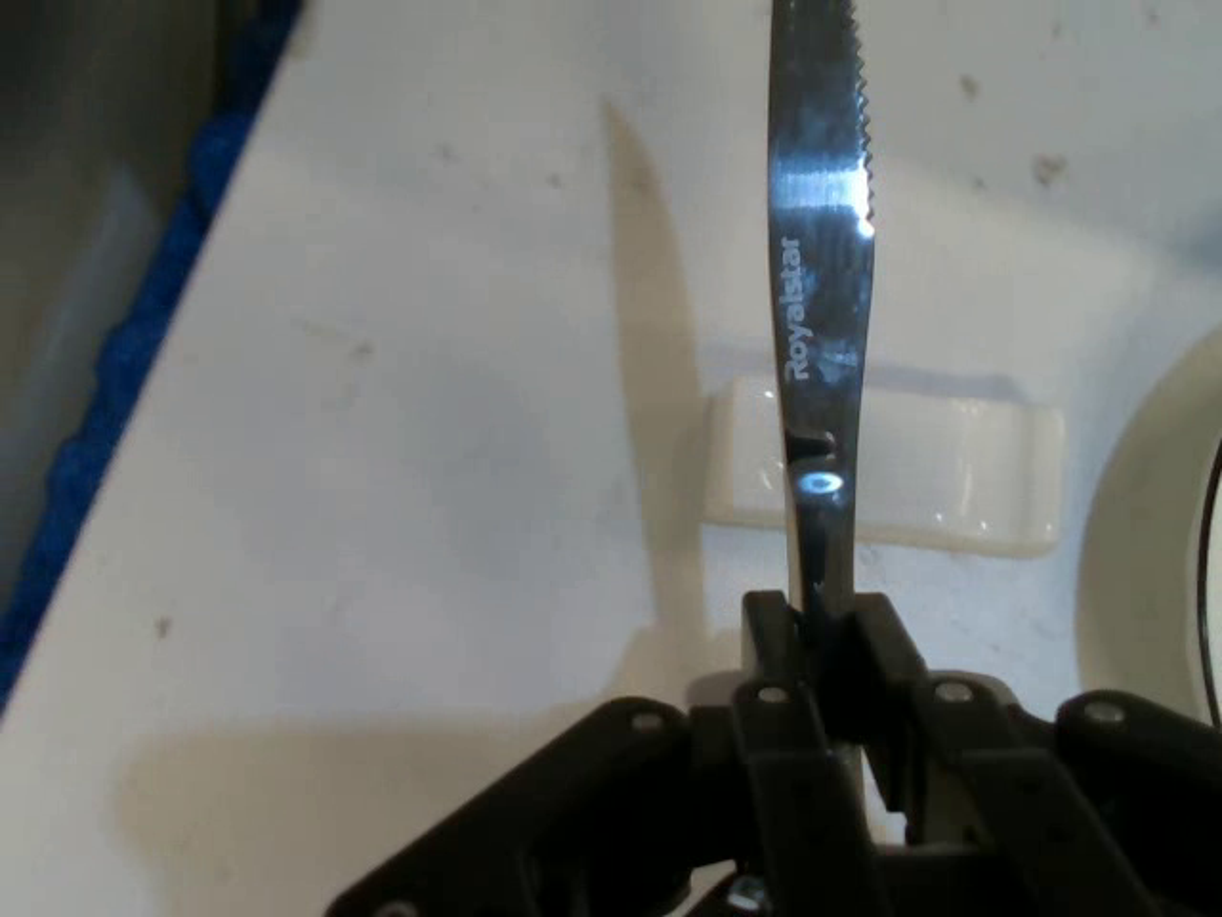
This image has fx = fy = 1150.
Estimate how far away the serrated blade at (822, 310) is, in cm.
15.9
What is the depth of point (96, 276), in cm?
64.1
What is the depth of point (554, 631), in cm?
26.0
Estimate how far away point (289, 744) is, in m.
0.257
